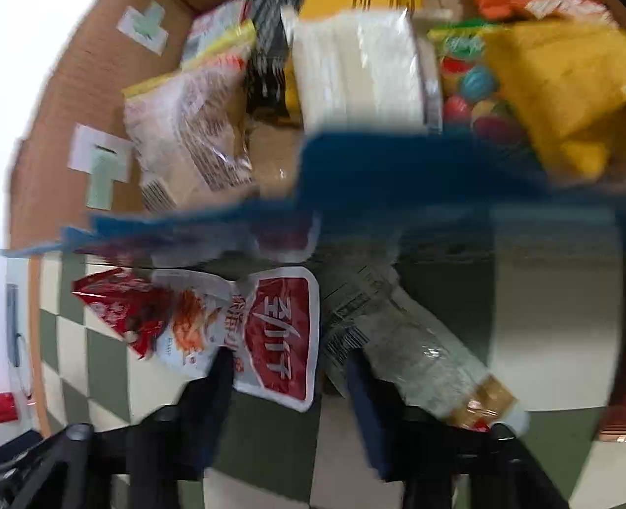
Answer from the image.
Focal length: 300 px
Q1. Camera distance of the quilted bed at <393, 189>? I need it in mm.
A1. No quilted bed in view, so I can't say.

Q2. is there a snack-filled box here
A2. yes

